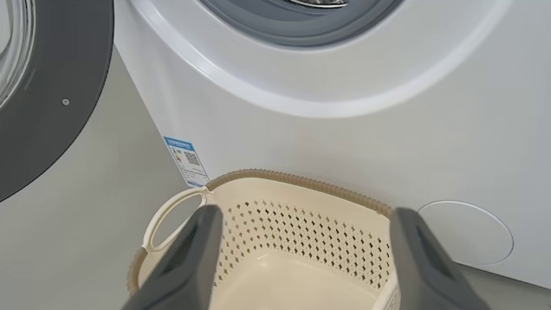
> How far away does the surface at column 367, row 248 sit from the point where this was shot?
~48.0 cm.
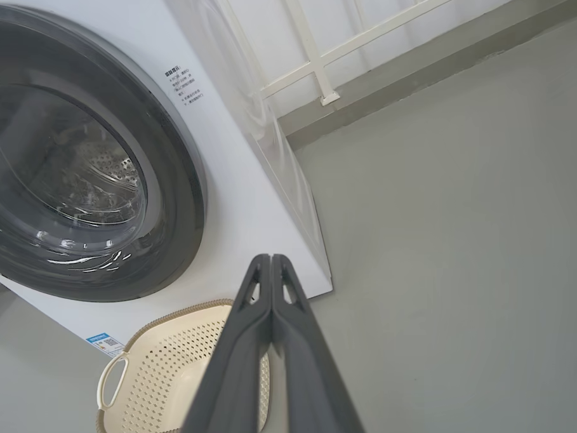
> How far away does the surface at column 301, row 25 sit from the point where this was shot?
~103.0 cm.
